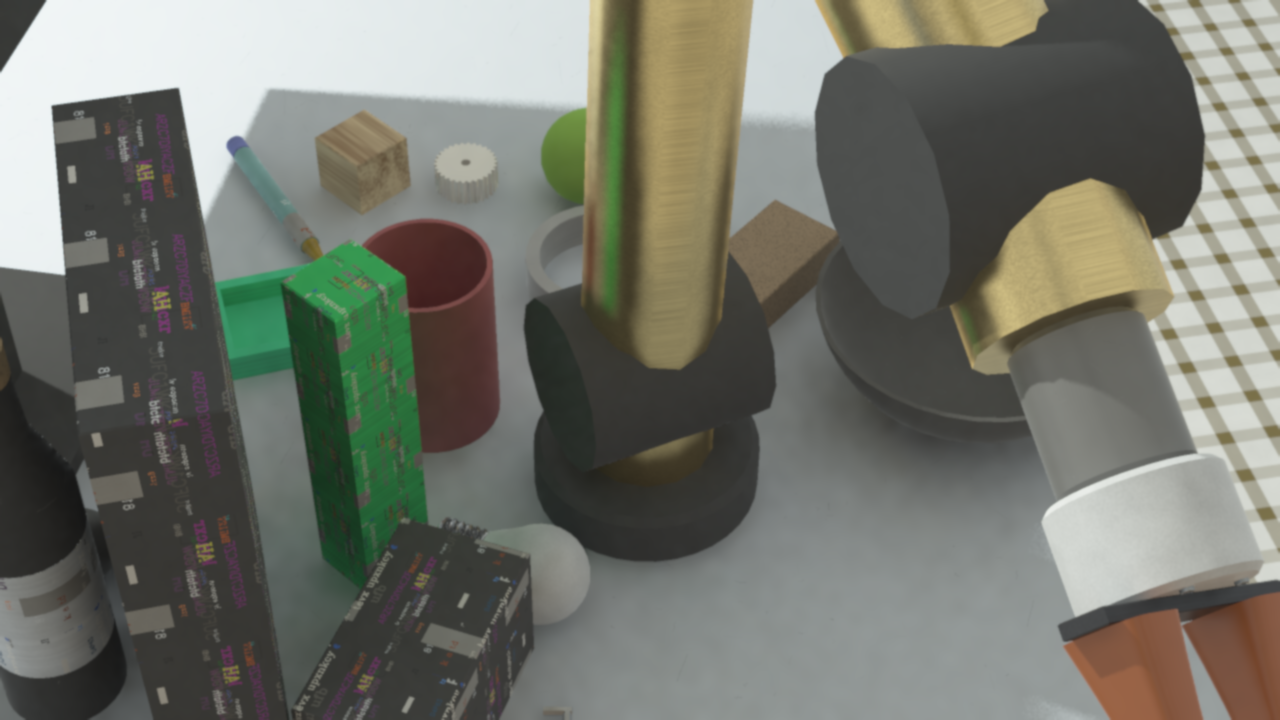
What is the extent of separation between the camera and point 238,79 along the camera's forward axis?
139.4cm

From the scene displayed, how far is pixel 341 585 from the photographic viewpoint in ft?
3.572

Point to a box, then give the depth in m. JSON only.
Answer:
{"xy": [356, 403], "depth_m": 0.986}

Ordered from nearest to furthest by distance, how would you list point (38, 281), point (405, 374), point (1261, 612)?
point (1261, 612)
point (405, 374)
point (38, 281)

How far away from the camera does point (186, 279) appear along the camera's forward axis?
2.767ft

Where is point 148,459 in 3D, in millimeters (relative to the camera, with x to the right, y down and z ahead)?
(-189, 38, 800)

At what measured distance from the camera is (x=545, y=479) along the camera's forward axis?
1.101 m

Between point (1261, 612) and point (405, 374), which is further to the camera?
point (405, 374)

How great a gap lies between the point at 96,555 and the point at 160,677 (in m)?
0.116

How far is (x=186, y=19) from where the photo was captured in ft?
4.729

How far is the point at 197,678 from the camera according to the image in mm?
899

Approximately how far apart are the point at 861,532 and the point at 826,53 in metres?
0.427

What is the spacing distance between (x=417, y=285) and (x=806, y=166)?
30.0 centimetres

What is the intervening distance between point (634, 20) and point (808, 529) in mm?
354

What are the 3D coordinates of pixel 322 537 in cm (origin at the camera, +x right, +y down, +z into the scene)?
(-16.5, 9.2, 108.6)

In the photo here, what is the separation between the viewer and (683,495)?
1.089 meters

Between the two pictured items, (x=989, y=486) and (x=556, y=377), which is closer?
(x=556, y=377)

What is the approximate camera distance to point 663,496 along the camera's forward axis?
3.570 feet
